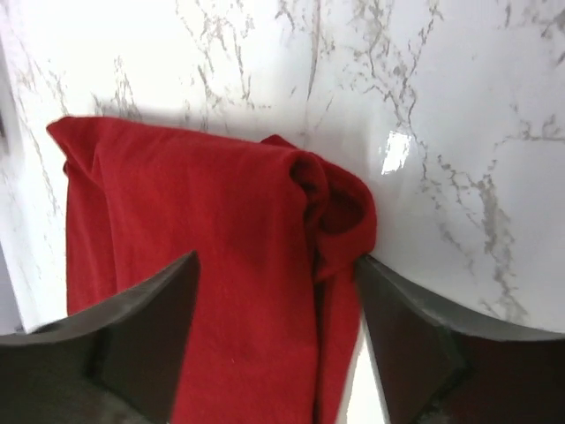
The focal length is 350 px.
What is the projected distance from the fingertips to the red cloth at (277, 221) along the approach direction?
0.2 inches.
